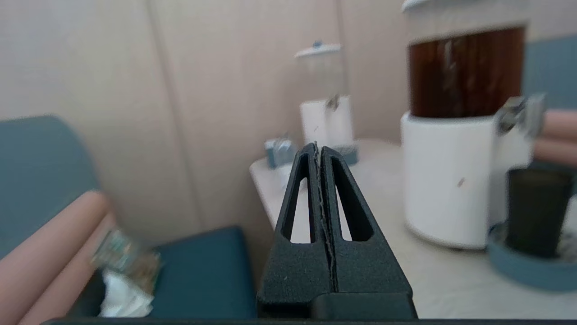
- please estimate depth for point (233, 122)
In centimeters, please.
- It's about 148.5 cm away.
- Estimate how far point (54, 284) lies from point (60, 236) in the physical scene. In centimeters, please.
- Estimated: 15.0 cm.
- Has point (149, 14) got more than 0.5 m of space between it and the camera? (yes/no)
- yes
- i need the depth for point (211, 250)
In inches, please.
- The depth is 53.3 in.
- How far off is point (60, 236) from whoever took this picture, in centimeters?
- Maybe 88.8 cm.
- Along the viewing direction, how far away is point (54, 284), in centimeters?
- It's about 80.1 cm away.
